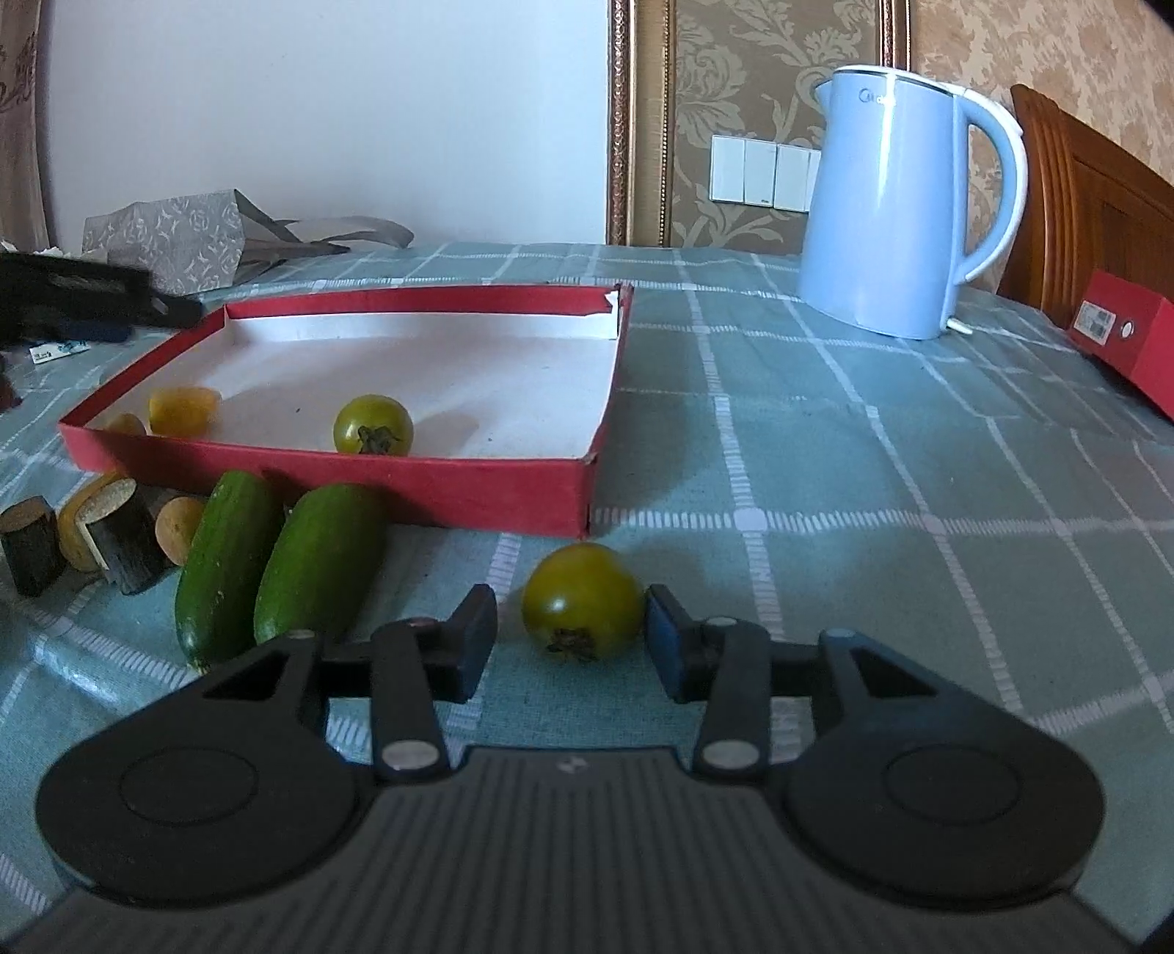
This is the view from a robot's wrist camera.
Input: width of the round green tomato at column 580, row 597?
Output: 2.8 cm
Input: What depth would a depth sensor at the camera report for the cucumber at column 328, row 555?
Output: 15.5 cm
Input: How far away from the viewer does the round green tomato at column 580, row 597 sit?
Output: 12.6 cm
